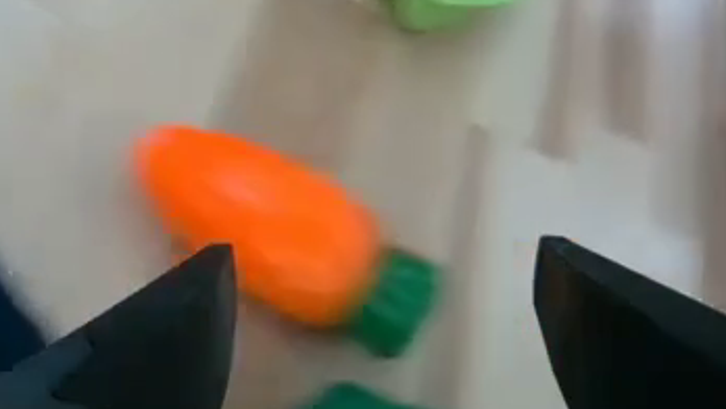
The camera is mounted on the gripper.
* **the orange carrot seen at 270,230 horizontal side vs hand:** left
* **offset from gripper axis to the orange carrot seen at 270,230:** 23 millimetres to the left; 23 millimetres down
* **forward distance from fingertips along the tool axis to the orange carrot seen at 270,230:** 60 millimetres
